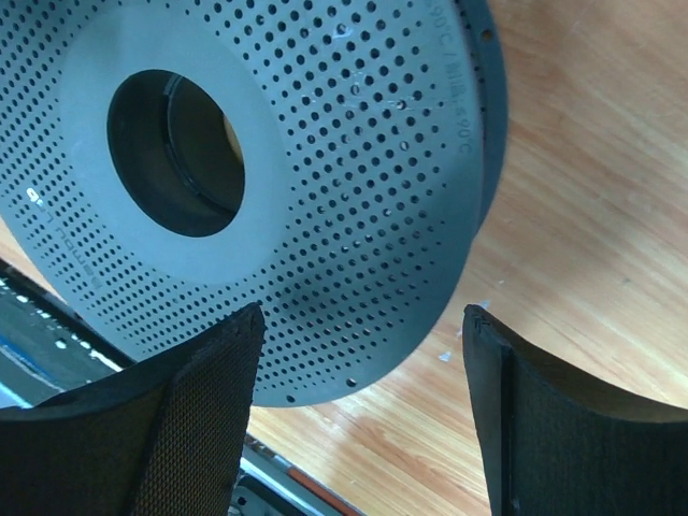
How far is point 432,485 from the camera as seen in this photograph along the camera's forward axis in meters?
0.268

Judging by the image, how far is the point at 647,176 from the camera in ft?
0.512

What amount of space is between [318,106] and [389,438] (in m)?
0.204

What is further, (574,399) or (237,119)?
(237,119)

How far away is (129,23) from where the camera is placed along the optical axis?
0.139 m

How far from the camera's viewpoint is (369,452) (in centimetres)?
27.8

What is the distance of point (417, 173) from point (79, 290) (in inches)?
6.23

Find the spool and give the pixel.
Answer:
(361, 161)

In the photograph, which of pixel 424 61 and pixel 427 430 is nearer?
pixel 424 61

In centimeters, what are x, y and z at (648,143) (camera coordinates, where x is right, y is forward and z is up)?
(10.6, 15.1, 4.0)

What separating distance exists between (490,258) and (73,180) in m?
0.165

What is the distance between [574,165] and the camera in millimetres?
165

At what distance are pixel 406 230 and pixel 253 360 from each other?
0.191 ft

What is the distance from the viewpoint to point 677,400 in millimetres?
186

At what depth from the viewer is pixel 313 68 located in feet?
0.398

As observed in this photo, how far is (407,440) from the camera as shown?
0.260 m

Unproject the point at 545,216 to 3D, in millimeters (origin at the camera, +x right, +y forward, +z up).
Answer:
(80, 177, 16)

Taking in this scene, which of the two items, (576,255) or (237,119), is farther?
(576,255)
